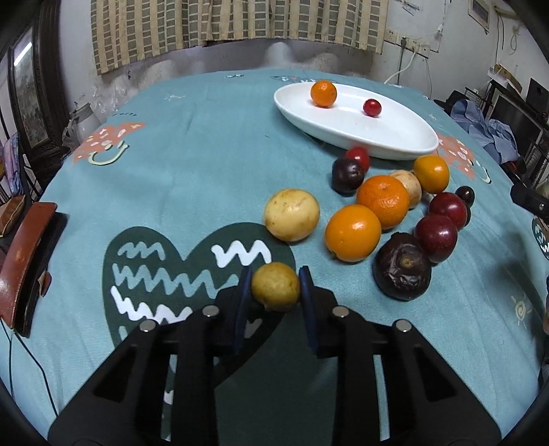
Question: How far is the larger yellow fruit at <291, 214> from me, looking through this camera (millimeters)? No need to be exact.
Answer: 134mm

Question: Where along the depth axis is the small red fruit at <372, 107>, counting from the camera (millimeters)? No need to be exact.
Answer: 289mm

Question: The dark wrinkled fruit at <401, 271> and pixel <171, 102>: how much farther off is the second one (millimeters)? No need to be exact.
Answer: 221mm

Question: How far back from the lens is the white oval plate at <394, 137> (millimeters)? No need to be exact.
Answer: 262mm

Question: What's the distance to the small yellow fruit at <276, 286> from the camera position (millimeters)? No need to be exact.
Answer: 108mm

Question: Could you figure out which of pixel <238, 223> and pixel <253, 316> is farther away?
Answer: pixel <238, 223>

Question: Pixel <223, 109> from pixel <439, 227>, distance (millimeters)? No need to be exact.
Answer: 322mm

Question: Checking: how far is pixel <331, 365> from my camera right now (millimeters)? No need to be exact.
Answer: 94mm

